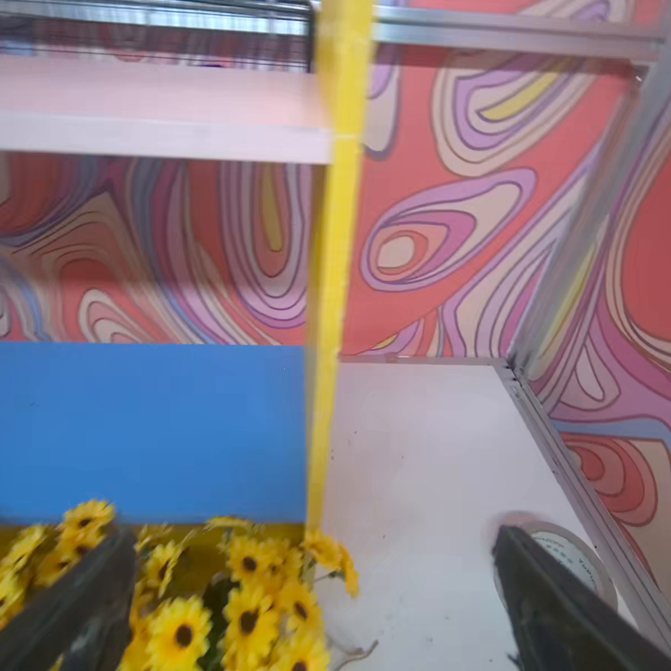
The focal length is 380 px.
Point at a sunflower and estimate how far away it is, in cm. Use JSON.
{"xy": [178, 646], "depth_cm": 23.3}
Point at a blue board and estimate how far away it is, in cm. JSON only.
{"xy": [6, 431], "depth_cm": 34.9}
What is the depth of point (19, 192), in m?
0.538
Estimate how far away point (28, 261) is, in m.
0.588
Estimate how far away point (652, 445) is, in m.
0.452
